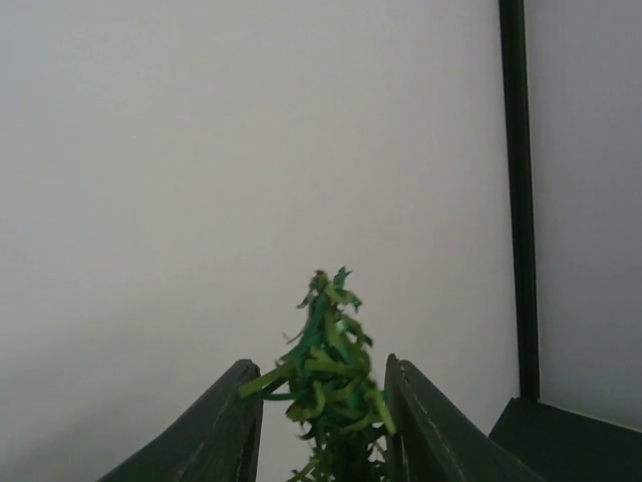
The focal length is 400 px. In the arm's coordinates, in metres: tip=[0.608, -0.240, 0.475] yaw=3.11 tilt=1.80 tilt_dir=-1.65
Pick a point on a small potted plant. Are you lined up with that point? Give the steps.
Small potted plant: pixel (339, 407)
Spot straight below the gripper: (324, 379)
Gap right in the image ~ 0.002 m
Gap up in the image ~ -0.008 m
Image right, in the arm's axes = (cos(yaw), sin(yaw)) = (cos(3.11), sin(3.11)) = (-1.000, 0.032)
Image up, in the arm's axes = (-sin(yaw), cos(yaw)) = (-0.032, -1.000)
Move = gap right * image right + gap up * image up = 0.002 * (-1.000, 0.032) + (-0.008) * (-0.032, -1.000) = (-0.002, 0.008) m
Goal = tip + move = (0.608, -0.240) + (-0.002, 0.008) = (0.606, -0.232) m
Length of the move = sqrt((-0.002)**2 + 0.008**2) = 0.008 m
Lined up (within 0.02 m)? 0.008 < 0.02, so yes
